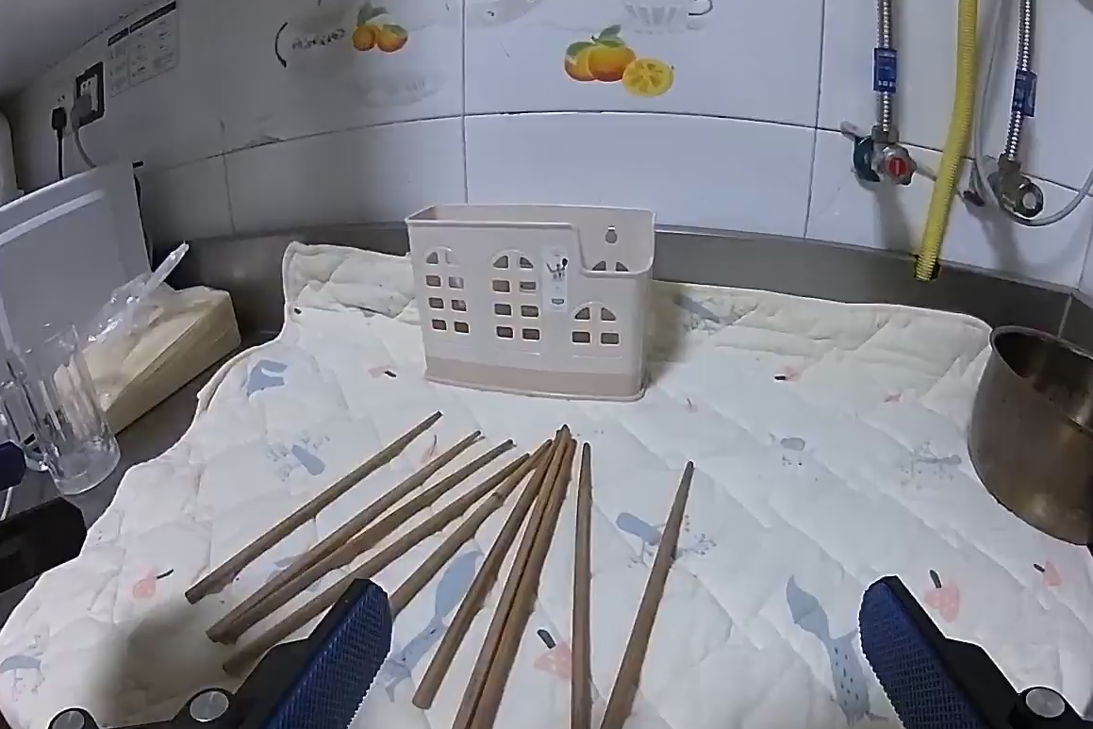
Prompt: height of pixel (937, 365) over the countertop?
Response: 2.1 cm

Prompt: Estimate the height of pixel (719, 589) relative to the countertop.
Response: 0.0 cm

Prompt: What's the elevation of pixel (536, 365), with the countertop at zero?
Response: 2.5 cm

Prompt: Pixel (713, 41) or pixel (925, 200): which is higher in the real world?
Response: pixel (713, 41)

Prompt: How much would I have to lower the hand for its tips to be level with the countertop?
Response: 13.1 cm

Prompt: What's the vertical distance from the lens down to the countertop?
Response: 23.0 cm

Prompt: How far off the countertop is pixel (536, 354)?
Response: 3.5 cm

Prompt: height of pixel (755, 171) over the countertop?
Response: 17.0 cm

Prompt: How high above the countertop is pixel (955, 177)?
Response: 19.7 cm

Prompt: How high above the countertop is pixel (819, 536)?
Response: 0.0 cm

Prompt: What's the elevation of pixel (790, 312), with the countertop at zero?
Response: 4.8 cm

